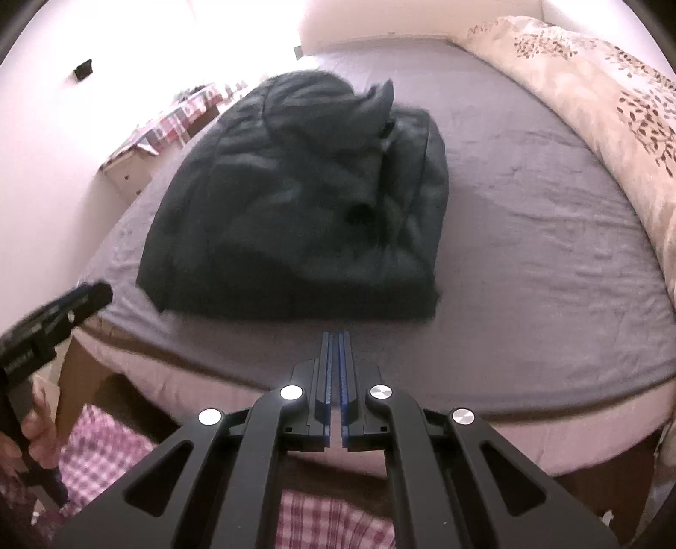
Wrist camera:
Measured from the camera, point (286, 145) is 18 centimeters away.
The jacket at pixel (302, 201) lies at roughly 16 centimeters from the camera.
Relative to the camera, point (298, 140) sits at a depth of 18 centimeters.
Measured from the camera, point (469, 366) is 17 centimeters away.
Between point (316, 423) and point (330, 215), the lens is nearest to point (316, 423).
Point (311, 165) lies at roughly 17 centimeters from the camera.
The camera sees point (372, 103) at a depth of 20 centimeters.
